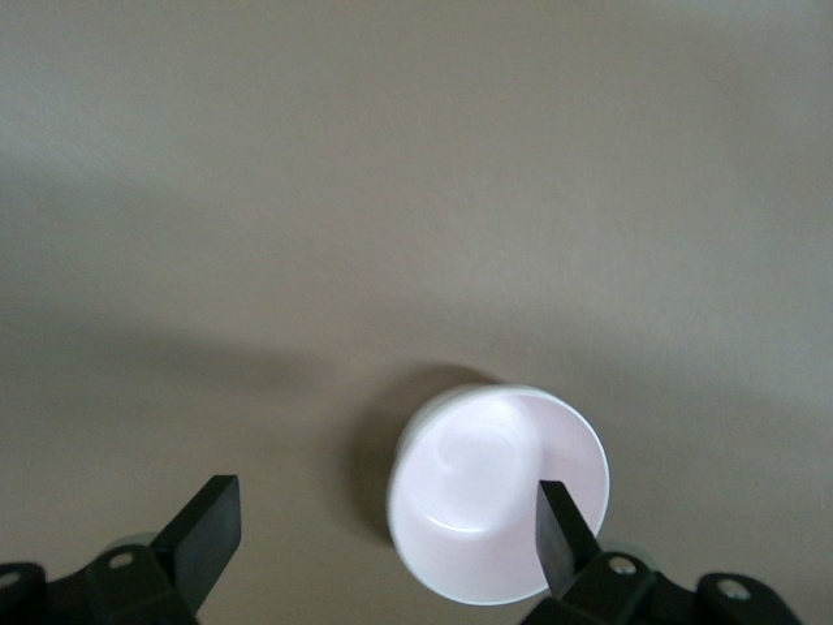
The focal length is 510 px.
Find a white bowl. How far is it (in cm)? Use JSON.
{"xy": [475, 452], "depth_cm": 28.4}
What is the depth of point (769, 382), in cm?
33.5
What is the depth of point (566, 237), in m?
0.294
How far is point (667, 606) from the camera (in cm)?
9.9
